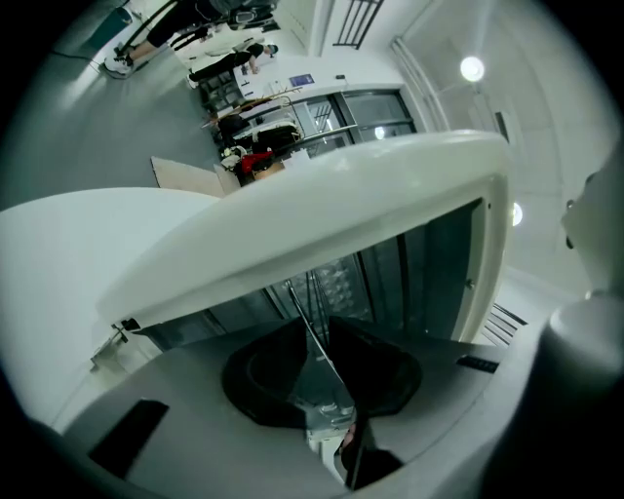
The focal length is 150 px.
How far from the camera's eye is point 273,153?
94.62 inches

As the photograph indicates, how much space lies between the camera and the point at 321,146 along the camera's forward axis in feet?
8.603

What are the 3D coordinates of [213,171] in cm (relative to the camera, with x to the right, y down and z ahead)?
(-142.2, -108.0, 168.6)

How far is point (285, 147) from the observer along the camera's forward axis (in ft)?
7.994

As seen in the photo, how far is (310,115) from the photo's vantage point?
7.790ft

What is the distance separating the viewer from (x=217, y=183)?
1.771 metres

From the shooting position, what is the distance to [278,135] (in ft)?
6.761

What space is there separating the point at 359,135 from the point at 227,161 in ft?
8.507

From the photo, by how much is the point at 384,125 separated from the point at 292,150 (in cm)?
226.1

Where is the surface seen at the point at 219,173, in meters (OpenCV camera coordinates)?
(-1.451, -1.136, 1.890)

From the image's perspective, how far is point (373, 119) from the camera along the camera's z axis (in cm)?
255.7

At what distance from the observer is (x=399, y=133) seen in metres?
2.714

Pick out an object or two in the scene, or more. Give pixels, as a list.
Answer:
- silver wire rack (307, 322)

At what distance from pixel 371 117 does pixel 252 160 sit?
9.126 feet

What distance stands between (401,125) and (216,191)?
4.191m
